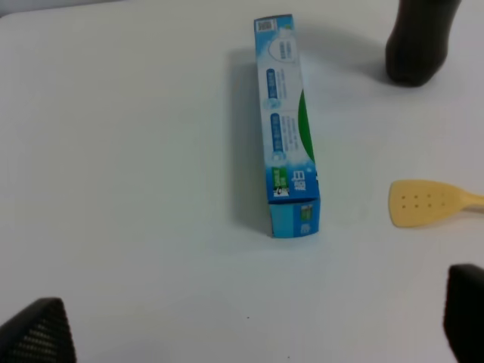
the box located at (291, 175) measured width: 1.6 inches
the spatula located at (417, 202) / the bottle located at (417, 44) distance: 6.4 inches
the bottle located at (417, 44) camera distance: 18.4 inches
